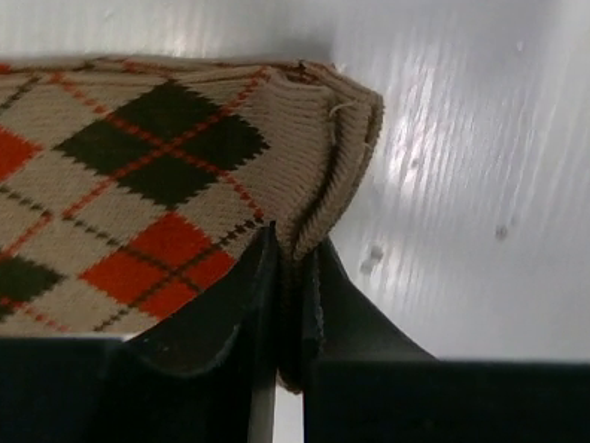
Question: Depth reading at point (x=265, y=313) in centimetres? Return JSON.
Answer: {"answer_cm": 9.2}

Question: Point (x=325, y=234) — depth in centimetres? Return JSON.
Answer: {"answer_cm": 13.8}

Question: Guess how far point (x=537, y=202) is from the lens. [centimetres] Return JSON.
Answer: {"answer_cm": 17.1}

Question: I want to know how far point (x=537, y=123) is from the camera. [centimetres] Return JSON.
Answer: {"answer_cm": 16.2}

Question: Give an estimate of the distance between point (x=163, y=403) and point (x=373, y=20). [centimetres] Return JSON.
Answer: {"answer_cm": 13.1}

